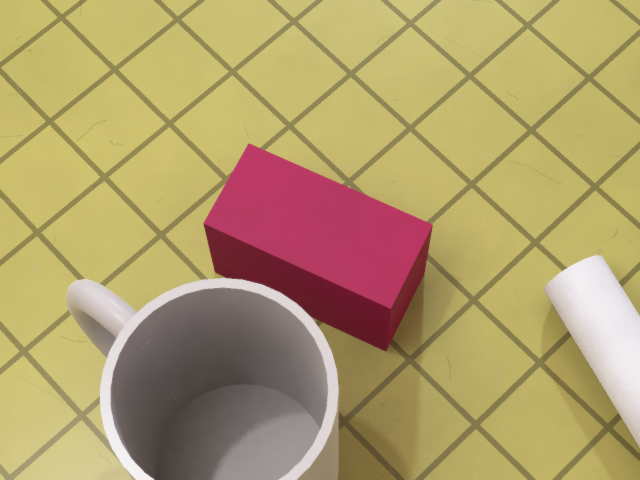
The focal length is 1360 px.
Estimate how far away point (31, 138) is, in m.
0.541
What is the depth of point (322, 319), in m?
0.507
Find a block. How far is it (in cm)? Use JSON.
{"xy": [318, 245], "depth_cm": 47.0}
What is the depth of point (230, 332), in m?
0.441
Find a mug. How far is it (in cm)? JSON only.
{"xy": [213, 382], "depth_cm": 48.9}
